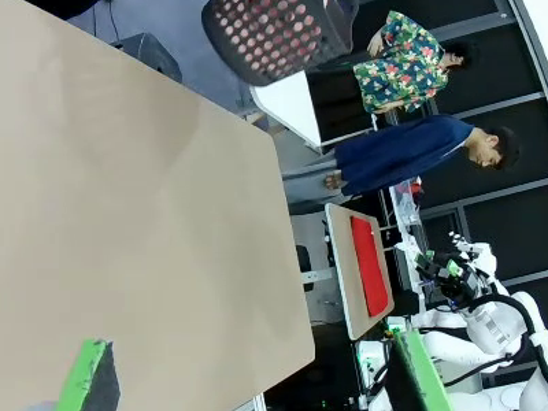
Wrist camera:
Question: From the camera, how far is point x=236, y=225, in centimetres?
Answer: 97.6 centimetres

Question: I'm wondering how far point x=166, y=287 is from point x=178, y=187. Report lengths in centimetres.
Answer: 18.2 centimetres

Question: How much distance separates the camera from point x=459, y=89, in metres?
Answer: 3.958 metres

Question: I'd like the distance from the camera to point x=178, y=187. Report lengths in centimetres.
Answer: 80.9 centimetres

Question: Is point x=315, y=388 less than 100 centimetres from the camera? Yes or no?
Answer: no

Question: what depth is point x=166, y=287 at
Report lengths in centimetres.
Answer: 70.6 centimetres

